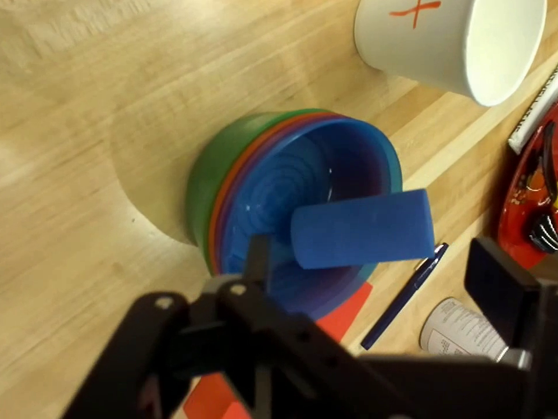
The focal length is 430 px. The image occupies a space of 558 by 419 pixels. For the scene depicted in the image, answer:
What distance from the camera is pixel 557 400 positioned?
7.1cm

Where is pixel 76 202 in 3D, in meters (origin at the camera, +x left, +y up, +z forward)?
(0.099, 0.004, 0.212)

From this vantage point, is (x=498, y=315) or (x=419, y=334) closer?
(x=498, y=315)

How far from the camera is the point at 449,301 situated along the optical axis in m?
0.516

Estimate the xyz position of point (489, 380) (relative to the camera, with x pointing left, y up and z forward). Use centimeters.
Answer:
(-4.4, -3.5, 8.7)

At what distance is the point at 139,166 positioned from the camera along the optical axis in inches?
8.84

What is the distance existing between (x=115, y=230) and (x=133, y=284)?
0.037 m

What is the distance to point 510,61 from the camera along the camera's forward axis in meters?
0.258

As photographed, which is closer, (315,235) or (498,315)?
(498,315)

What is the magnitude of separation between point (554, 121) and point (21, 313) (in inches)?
21.58

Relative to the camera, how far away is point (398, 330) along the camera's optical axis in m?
0.468

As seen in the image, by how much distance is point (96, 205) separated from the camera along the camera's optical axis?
219mm

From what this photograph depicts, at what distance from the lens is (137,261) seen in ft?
0.801

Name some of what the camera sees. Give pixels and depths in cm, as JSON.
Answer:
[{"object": "blue bowl", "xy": [277, 186], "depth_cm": 25.0}, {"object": "fork", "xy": [543, 232], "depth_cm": 56.5}, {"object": "blue block", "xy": [361, 229], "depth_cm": 22.3}]

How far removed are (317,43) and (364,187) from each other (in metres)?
0.093

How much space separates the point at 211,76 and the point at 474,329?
411mm

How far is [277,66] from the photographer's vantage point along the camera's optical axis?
0.827 feet

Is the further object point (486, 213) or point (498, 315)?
point (486, 213)
